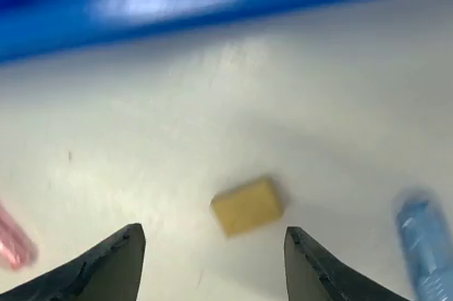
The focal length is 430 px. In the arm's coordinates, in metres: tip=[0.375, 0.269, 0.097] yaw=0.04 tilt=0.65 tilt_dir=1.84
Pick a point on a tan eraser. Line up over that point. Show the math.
Tan eraser: pixel (252, 205)
Where the gripper would land: (242, 185)
Gap right in the image ≈ 0.006 m
Gap up in the image ≈ -0.010 m
Image right, in the arm's axes = (cos(yaw), sin(yaw)) = (cos(0.04), sin(0.04)) = (0.999, 0.040)
Image up, in the arm's axes = (-sin(yaw), cos(yaw)) = (-0.040, 0.999)
Move = gap right × image right + gap up × image up = 0.006 × (0.999, 0.040) + (-0.010) × (-0.040, 0.999) = (0.006, -0.010) m
Target = tip + move = (0.375, 0.269) + (0.006, -0.010) = (0.381, 0.259) m
Length of the move = √(0.006² + (-0.010)²) = 0.012 m
Lined up before moving (within 0.02 m)? 0.012 < 0.02, so yes
